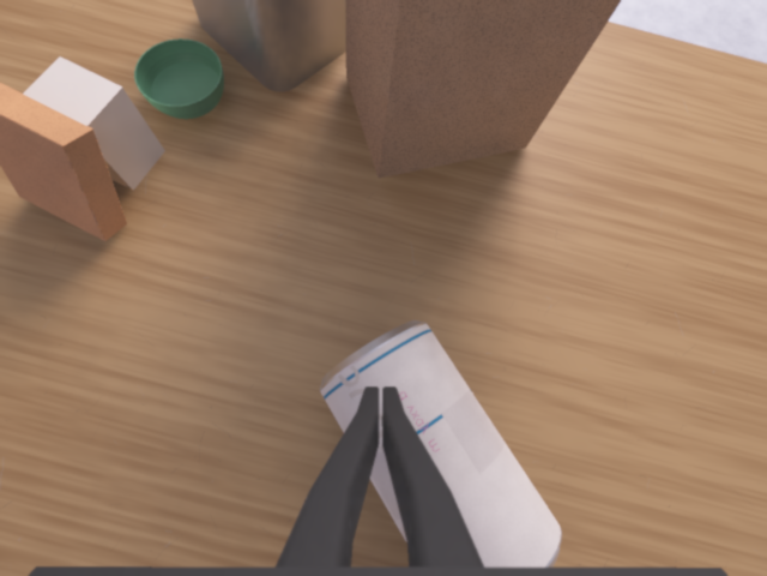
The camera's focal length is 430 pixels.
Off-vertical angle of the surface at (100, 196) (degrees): 0
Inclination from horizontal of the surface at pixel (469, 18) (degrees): 90
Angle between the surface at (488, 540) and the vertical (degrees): 83
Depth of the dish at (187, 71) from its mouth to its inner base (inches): 0.6
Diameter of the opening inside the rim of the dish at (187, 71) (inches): 2.2
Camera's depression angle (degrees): 72
